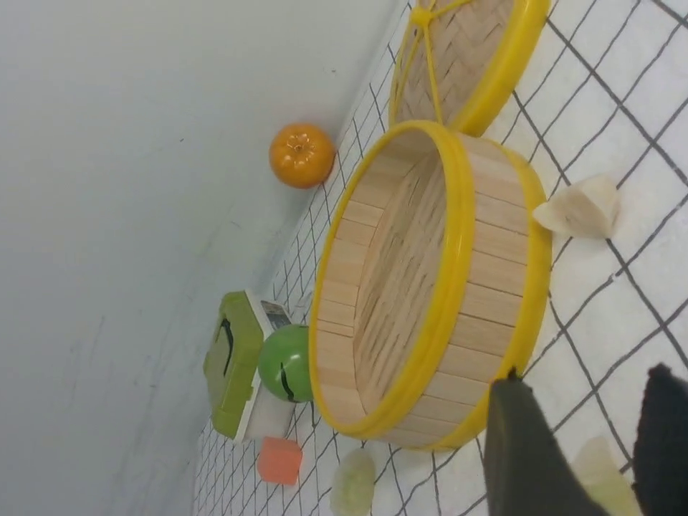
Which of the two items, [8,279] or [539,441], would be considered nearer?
[539,441]

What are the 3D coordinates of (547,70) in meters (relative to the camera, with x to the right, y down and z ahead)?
(0.129, -0.119, 0.419)

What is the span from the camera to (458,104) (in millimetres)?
479

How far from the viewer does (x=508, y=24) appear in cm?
44.0

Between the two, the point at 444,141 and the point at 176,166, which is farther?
the point at 176,166

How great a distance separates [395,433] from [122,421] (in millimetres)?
772

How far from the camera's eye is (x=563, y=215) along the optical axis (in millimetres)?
348

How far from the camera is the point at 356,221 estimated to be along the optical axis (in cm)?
54.1

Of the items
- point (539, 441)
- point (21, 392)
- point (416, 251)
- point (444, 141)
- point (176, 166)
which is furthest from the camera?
point (21, 392)

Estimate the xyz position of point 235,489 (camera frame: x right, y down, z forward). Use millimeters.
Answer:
(-143, 305, 850)

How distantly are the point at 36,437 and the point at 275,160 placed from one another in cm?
61.7

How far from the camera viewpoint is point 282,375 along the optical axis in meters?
0.60

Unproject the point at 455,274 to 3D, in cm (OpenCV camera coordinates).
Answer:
(6.0, 0.9, 35.0)

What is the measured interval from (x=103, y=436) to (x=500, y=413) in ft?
3.52

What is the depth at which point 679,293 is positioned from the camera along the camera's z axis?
0.937 feet

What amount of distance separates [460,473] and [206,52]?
1.806 ft

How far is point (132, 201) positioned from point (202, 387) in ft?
1.16

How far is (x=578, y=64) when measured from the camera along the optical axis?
39.1cm

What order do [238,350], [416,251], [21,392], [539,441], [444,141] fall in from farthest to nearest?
[21,392] > [238,350] > [416,251] > [444,141] > [539,441]

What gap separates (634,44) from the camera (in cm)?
35.0

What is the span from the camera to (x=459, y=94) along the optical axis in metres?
0.48

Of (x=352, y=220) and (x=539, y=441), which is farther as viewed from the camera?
(x=352, y=220)

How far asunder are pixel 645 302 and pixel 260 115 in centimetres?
58.4
